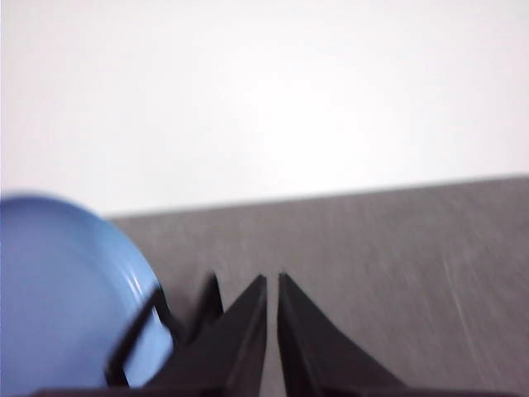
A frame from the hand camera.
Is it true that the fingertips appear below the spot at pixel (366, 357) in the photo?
No.
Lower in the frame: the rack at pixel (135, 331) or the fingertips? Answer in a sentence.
In the frame, the rack at pixel (135, 331) appears lower than the fingertips.
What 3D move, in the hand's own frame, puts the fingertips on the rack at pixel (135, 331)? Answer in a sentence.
You'd move 10.6 cm left, 13.1 cm down and 13.1 cm forward.
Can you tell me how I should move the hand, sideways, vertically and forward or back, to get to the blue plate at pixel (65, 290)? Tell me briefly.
Looks like 18.2 cm left, 12.4 cm down and 17.4 cm forward.
